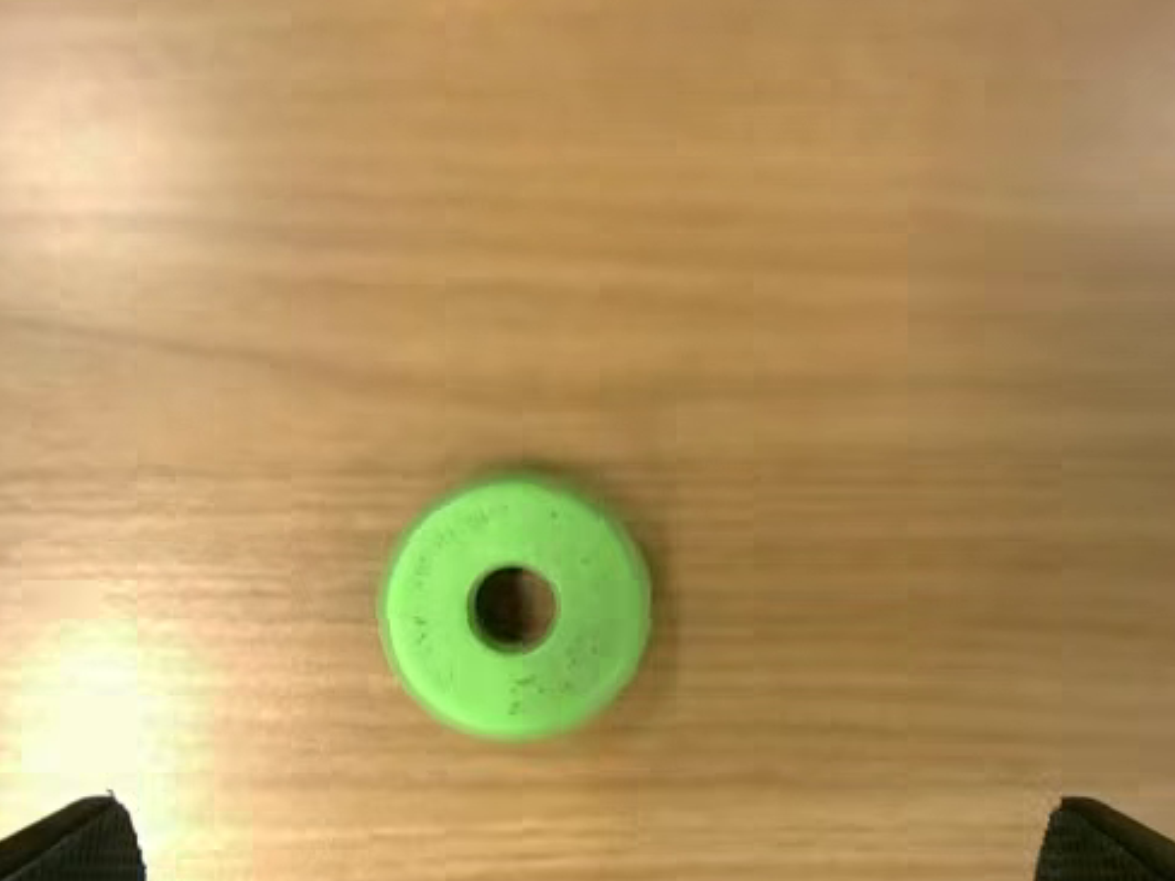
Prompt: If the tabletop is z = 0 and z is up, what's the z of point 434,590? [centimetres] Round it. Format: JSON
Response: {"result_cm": 2}

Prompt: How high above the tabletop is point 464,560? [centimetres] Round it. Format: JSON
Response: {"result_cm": 2}

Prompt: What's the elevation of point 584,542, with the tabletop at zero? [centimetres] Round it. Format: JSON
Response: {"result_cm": 2}

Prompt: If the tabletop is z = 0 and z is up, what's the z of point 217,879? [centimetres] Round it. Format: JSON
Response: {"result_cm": 0}

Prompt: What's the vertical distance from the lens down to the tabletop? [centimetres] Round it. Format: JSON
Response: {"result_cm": 20}

